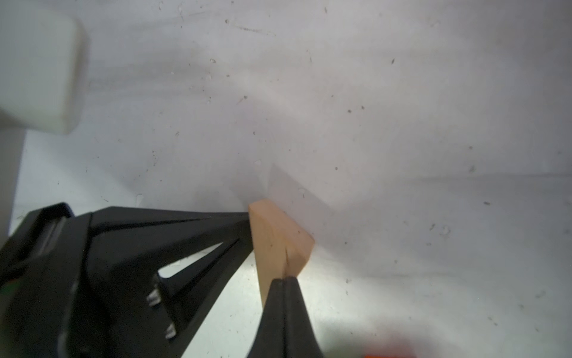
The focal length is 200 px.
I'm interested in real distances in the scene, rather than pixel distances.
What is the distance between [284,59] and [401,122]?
79mm

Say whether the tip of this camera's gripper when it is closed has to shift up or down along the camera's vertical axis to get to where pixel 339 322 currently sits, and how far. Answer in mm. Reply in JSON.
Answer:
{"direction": "down", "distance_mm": 33}

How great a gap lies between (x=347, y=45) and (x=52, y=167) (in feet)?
0.887

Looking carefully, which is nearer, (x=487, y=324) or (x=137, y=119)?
(x=487, y=324)

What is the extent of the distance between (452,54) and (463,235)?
8.9 cm

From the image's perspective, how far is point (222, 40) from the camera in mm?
139

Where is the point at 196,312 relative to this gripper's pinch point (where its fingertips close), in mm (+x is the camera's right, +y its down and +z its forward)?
(-44, 14, 5)

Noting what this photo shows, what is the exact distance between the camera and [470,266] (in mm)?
105

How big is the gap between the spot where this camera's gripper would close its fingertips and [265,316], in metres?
0.026

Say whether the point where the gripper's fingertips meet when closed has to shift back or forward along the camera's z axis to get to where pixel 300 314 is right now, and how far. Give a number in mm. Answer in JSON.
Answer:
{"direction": "back", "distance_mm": 25}

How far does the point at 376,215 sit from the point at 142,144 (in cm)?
17.6

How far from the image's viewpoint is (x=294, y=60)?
0.126 metres

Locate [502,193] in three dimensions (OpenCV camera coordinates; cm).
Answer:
(11.1, 0.9, 10.1)

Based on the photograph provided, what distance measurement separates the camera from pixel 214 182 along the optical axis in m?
0.143

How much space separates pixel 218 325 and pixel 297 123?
0.143 m

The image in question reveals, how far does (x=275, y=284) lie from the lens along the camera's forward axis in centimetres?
8.7

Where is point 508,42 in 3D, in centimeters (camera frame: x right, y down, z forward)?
(11.3, -6.1, 9.9)

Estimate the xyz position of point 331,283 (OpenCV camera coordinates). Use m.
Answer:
(0.030, 0.062, 0.123)

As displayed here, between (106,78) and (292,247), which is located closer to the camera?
(292,247)

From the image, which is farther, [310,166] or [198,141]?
[198,141]

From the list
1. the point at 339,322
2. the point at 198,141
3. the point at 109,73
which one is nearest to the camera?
the point at 339,322

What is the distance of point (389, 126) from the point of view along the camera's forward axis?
0.113 meters

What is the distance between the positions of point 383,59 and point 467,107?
0.049 metres

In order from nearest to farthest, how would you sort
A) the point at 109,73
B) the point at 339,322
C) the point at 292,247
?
the point at 292,247, the point at 339,322, the point at 109,73

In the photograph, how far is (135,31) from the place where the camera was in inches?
6.28

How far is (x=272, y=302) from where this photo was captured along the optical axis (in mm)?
77

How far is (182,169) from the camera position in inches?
5.88
